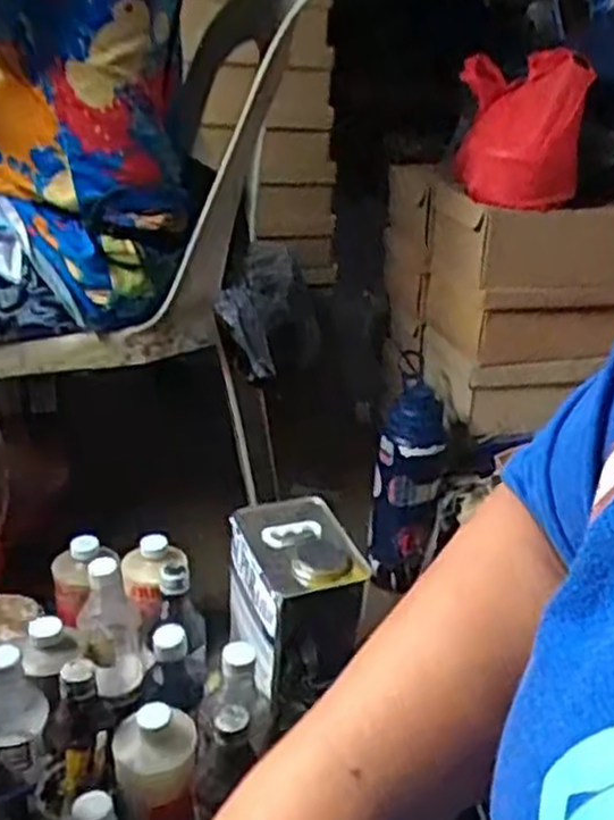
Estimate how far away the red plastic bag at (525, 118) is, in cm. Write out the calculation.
Edges: (536, 51), (536, 210)
True size ≈ 20.4 cm
Apparent size = 210 - 51 = 159 px
Focal length ≈ 860 px
Distance = focal length * true size / apparent size = 860 * 20.4 / 159 = 110.3 cm
